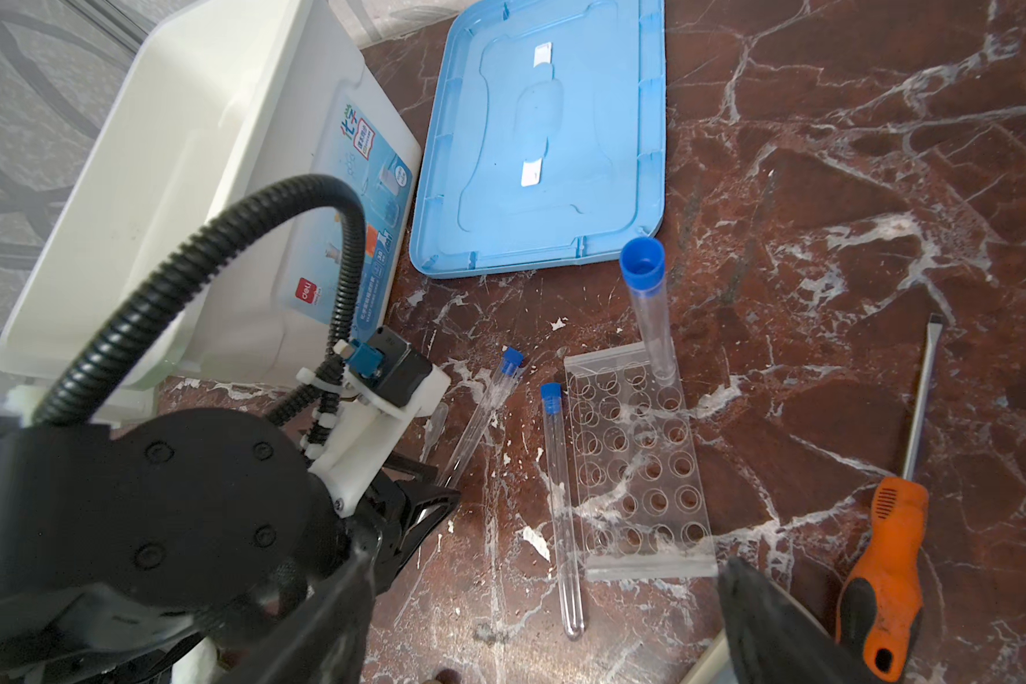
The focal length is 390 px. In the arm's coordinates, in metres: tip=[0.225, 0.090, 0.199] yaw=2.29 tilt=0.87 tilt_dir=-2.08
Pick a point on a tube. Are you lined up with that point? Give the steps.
Tube: pixel (550, 392)
Where the gripper would land if lowered straight down: (643, 524)
Offset right in the image ≈ -0.060 m
Offset up in the image ≈ 0.088 m
Image right, in the arm's axes = (cos(yaw), sin(yaw)) = (cos(2.29), sin(2.29)) = (-0.659, 0.752)
Image up, in the arm's axes = (-sin(yaw), cos(yaw)) = (-0.752, -0.659)
Move = offset right · image right + offset up · image up = -0.060 · (-0.659, 0.752) + 0.088 · (-0.752, -0.659) = (-0.027, -0.103) m
New position = tip + move = (0.225, 0.090) + (-0.027, -0.103) = (0.198, -0.013) m
Length of the move = √((-0.027)² + (-0.103)²) = 0.106 m
Lined up (within 0.02 m)? 0.106 ≥ 0.02, so no
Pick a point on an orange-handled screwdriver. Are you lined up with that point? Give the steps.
Orange-handled screwdriver: pixel (881, 594)
Where the gripper would land if lowered straight down: (643, 524)
Offset right in the image ≈ 0.116 m
Offset up in the image ≈ -0.027 m
Image right, in the arm's axes = (cos(yaw), sin(yaw)) = (cos(2.29), sin(2.29)) = (-0.659, 0.752)
Image up, in the arm's axes = (-sin(yaw), cos(yaw)) = (-0.752, -0.659)
Move = offset right · image right + offset up · image up = 0.116 · (-0.659, 0.752) + (-0.027) · (-0.752, -0.659) = (-0.056, 0.105) m
New position = tip + move = (0.225, 0.090) + (-0.056, 0.105) = (0.169, 0.195) m
Length of the move = √((-0.056)² + 0.105²) = 0.119 m
Lined up (within 0.02 m)? 0.119 ≥ 0.02, so no
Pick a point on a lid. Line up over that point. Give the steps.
Lid: pixel (541, 179)
Where the gripper would land if lowered straight down: (643, 524)
Offset right in the image ≈ -0.066 m
Offset up in the image ≈ 0.283 m
Image right, in the arm's axes = (cos(yaw), sin(yaw)) = (cos(2.29), sin(2.29)) = (-0.659, 0.752)
Image up, in the arm's axes = (-sin(yaw), cos(yaw)) = (-0.752, -0.659)
Move = offset right · image right + offset up · image up = -0.066 · (-0.659, 0.752) + 0.283 · (-0.752, -0.659) = (-0.169, -0.236) m
New position = tip + move = (0.225, 0.090) + (-0.169, -0.236) = (0.056, -0.146) m
Length of the move = √((-0.169)² + (-0.236)²) = 0.290 m
Already lined up (within 0.02 m)? 0.290 ≥ 0.02, so no
